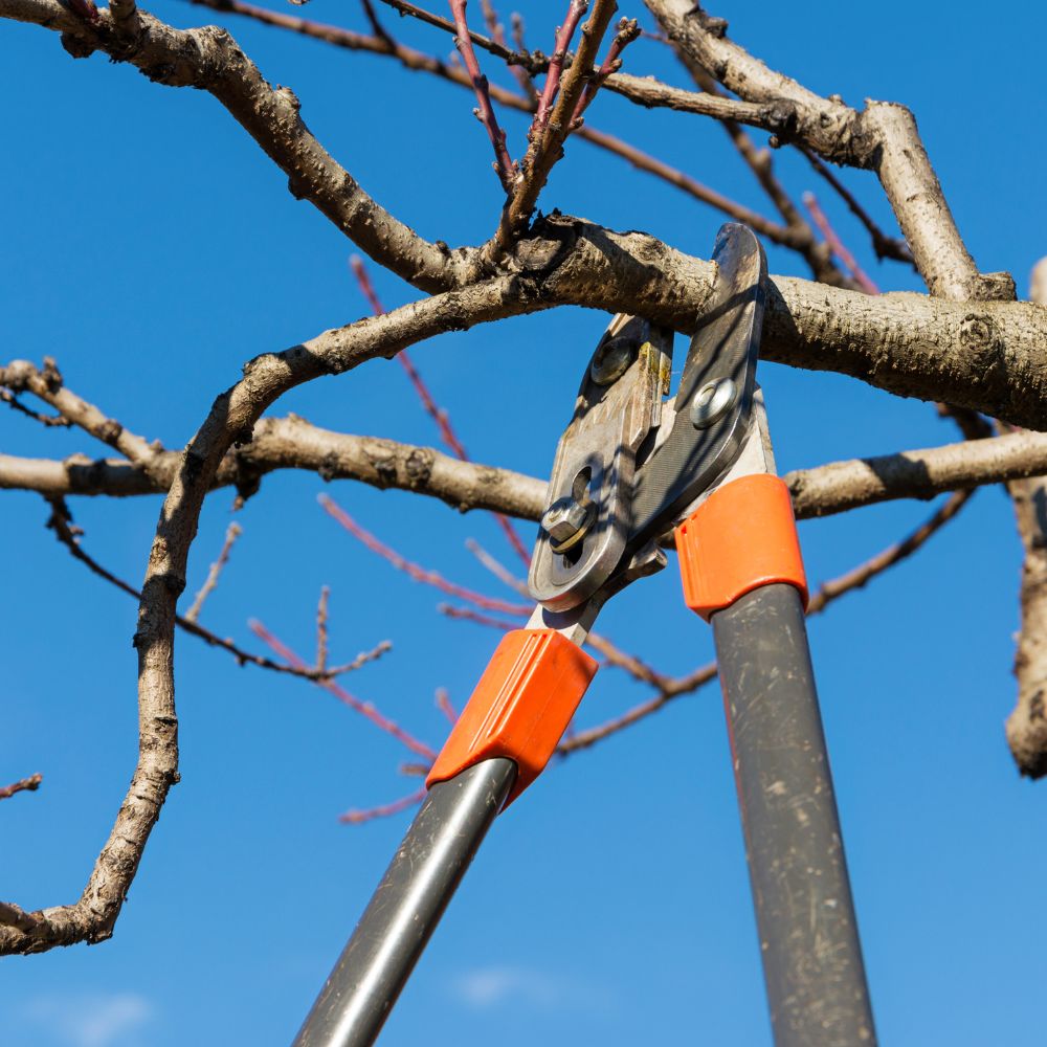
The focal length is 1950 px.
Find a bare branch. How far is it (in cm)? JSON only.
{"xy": [188, 624], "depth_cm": 84.1}
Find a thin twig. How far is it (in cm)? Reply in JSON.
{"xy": [815, 607], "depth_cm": 101.7}
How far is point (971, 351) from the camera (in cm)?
67.5
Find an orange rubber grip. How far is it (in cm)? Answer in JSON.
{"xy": [519, 707], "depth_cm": 57.9}
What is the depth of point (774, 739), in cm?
53.1
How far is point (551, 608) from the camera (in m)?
0.61
